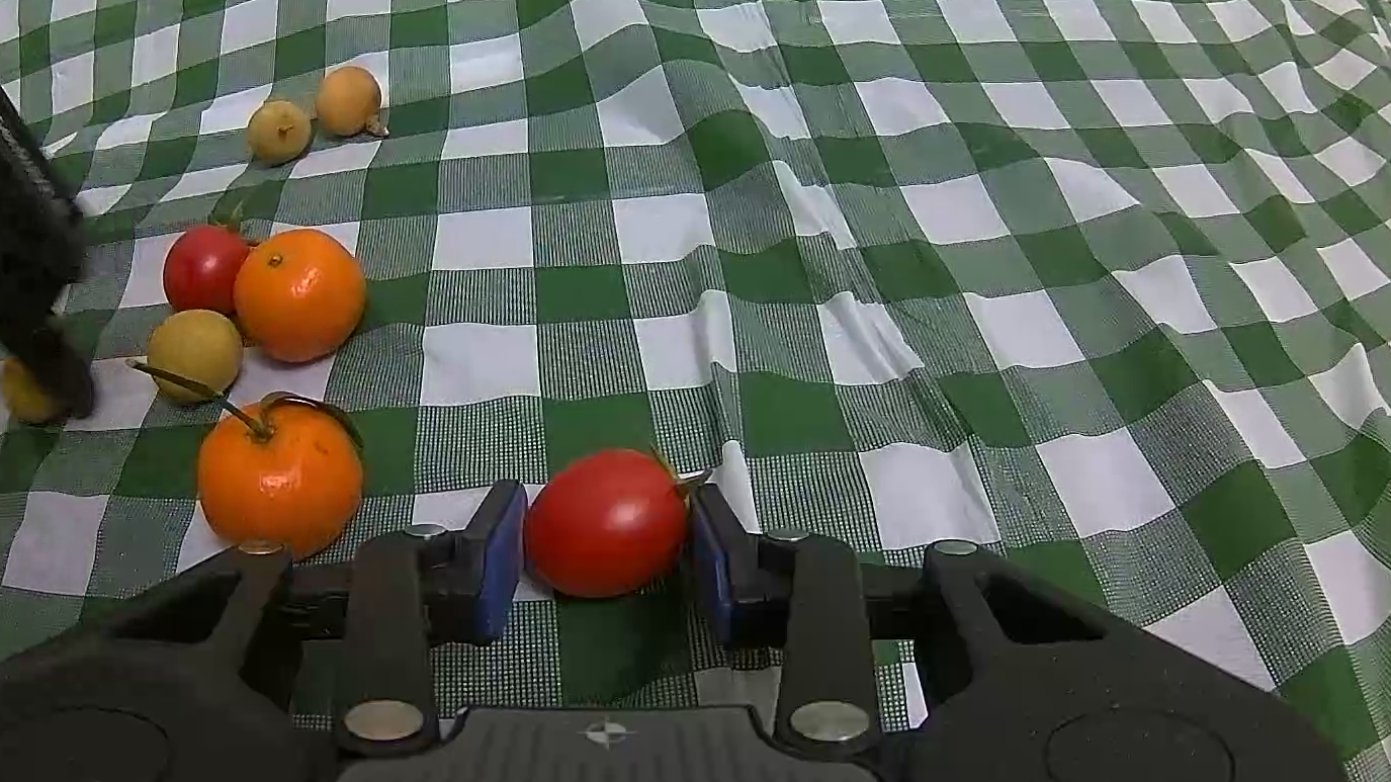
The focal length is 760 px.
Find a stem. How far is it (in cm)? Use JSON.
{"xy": [198, 387], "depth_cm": 18.6}
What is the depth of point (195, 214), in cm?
25.8
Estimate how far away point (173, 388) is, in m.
0.19
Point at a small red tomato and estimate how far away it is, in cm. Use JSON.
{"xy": [608, 520], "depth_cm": 12.5}
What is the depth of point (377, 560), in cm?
8.8
